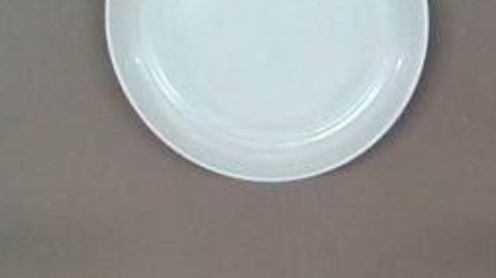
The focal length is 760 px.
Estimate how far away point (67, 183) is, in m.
0.525
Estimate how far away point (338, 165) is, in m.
0.495
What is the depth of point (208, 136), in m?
0.502
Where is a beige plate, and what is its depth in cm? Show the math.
Pixel: (269, 16)
Endpoints: (104, 18), (428, 18)
Apparent span = 428 - 104 = 324 px
True span ~ 19.8 cm
Distance from the camera = focal length * true span / apparent span = 760 * 19.8 / 324 = 46.4 cm
